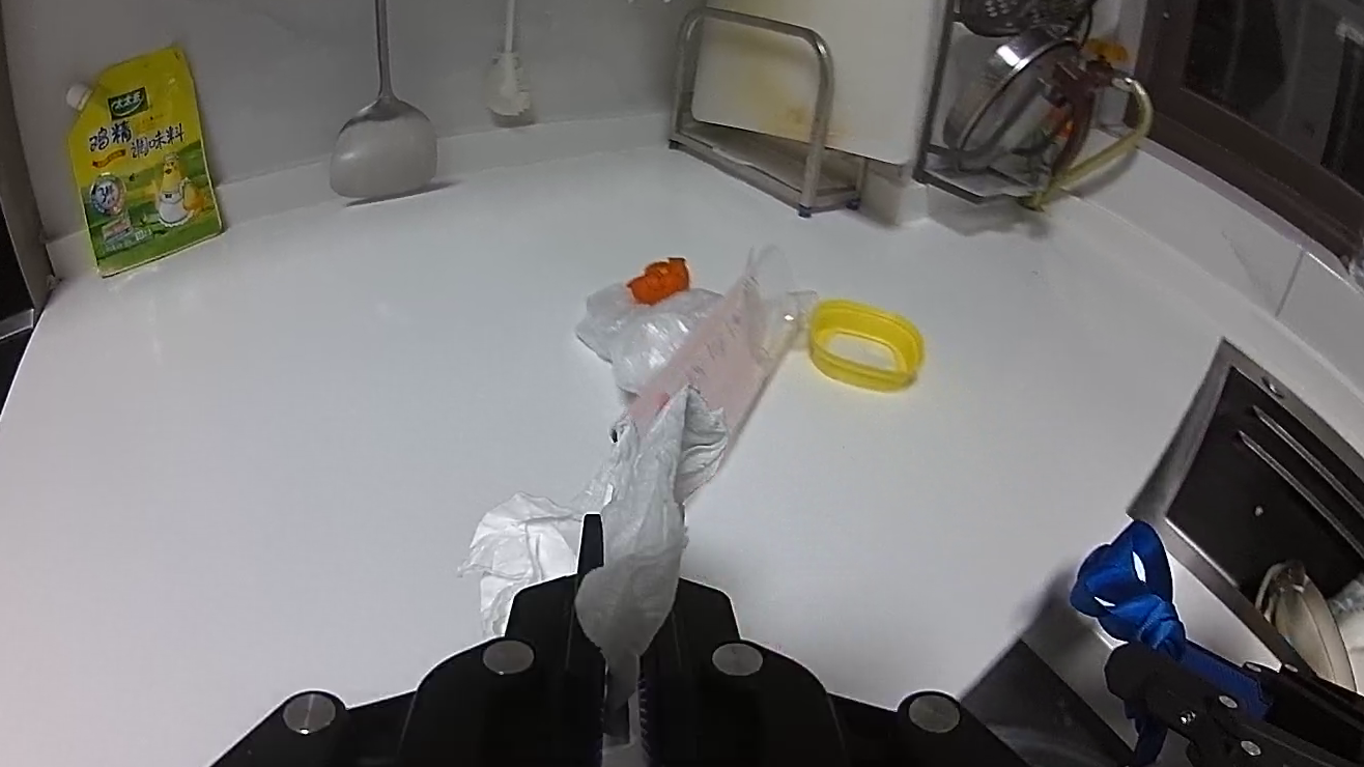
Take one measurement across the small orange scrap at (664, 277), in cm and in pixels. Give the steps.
True span: about 4.0 cm
Edges: (631, 293), (687, 267)
Span in the image = sqrt((687 - 631)^2 + (293 - 267)^2) = 62 px
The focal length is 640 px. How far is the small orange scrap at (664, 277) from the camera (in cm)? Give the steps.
Depth = focal length * true span / span in the image = 640 * 4.0 / 62 = 41.3 cm
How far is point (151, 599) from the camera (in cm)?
20.0
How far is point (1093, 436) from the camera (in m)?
0.322
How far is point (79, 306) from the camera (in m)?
0.377
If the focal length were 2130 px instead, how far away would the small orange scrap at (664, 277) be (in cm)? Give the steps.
Depth = focal length * true span / span in the image = 2130 * 4.0 / 62 = 137.4 cm
